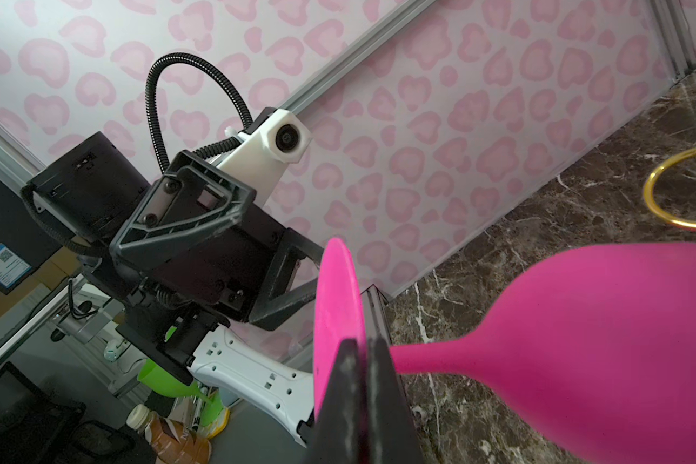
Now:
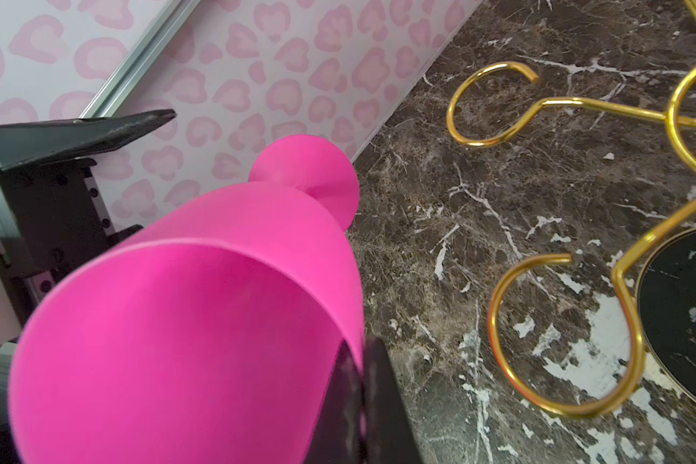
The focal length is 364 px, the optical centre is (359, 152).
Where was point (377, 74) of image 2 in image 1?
[504, 164]
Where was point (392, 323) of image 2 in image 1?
[484, 445]
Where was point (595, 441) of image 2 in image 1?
out of view
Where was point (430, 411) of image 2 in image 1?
out of view
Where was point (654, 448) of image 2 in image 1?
out of view
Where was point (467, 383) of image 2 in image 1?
out of view
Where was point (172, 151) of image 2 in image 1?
[297, 187]
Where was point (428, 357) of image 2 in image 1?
out of view
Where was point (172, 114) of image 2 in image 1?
moved
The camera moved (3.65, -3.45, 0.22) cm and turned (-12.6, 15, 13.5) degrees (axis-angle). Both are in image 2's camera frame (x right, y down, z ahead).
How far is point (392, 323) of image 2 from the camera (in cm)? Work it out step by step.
In image 1: (484, 445)
Lens distortion: small, but non-square pixels can throw off triangulation
Estimated depth ≈ 50.8 cm
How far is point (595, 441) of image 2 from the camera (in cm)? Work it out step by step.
In image 1: out of view, so can't triangulate
Estimated depth ≈ 32.7 cm
